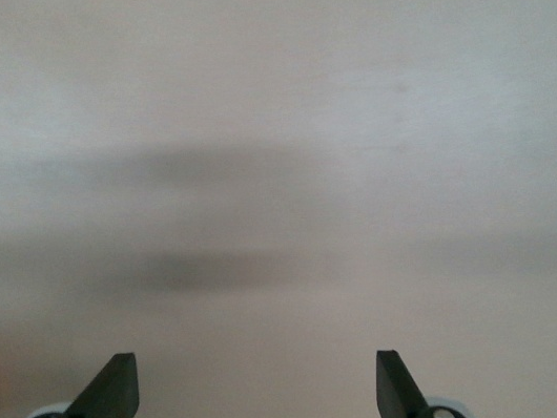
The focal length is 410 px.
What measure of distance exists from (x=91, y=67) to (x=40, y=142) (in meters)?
0.08

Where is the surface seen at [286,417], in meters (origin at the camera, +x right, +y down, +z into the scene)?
(0.007, 0.194, 0.375)

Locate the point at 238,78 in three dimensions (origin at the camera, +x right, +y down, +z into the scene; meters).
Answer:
(-0.032, -0.105, 0.328)

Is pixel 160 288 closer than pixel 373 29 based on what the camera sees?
No

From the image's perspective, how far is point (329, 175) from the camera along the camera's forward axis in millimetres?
336

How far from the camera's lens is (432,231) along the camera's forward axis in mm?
339

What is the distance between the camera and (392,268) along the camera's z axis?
1.137 ft

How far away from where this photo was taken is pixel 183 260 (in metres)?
0.36

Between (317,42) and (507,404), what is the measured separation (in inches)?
14.06

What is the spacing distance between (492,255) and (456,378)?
11.6 centimetres

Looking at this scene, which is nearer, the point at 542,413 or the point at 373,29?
the point at 373,29

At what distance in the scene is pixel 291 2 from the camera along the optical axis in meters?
0.32

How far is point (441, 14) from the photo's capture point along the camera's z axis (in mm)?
310

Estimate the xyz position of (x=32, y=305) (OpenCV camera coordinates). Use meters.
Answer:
(-0.226, 0.088, 0.372)

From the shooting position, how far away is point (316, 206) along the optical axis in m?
0.34

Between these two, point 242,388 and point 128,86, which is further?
point 242,388

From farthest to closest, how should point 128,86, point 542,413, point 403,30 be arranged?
point 542,413 > point 128,86 > point 403,30

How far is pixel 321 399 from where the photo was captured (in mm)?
370

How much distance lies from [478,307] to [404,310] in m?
0.06

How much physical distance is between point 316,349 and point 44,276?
25.4 centimetres

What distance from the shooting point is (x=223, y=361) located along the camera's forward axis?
0.37m

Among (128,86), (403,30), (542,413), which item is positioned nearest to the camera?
(403,30)

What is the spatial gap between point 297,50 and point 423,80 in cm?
10.2
